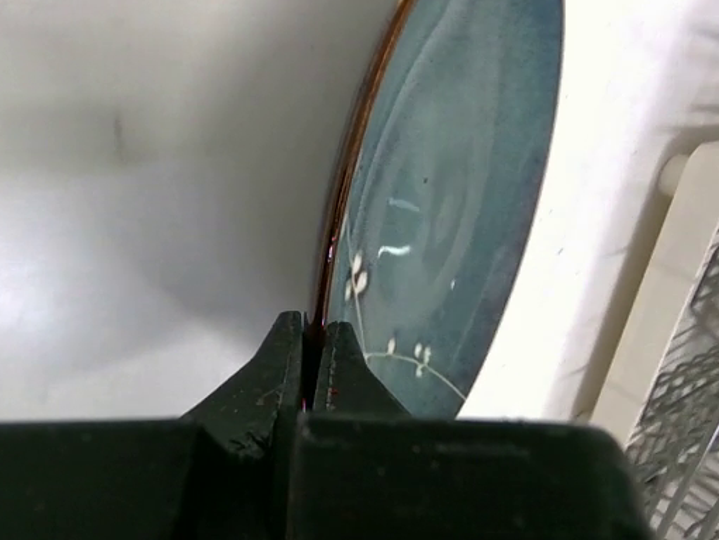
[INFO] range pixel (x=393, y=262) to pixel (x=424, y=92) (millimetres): 62
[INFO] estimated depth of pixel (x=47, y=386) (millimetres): 184
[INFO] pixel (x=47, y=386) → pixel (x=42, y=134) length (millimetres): 86
